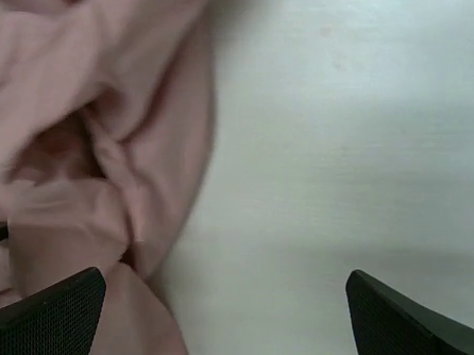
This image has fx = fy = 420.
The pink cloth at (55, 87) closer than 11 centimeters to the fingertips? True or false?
false
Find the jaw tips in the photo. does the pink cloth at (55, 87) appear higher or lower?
higher
